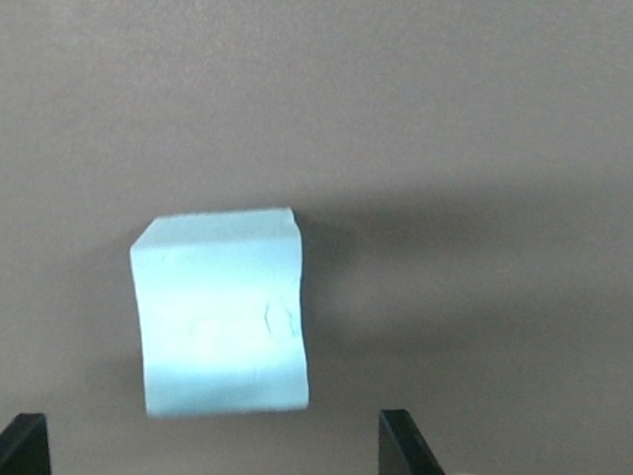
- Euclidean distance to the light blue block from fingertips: 5.4 cm
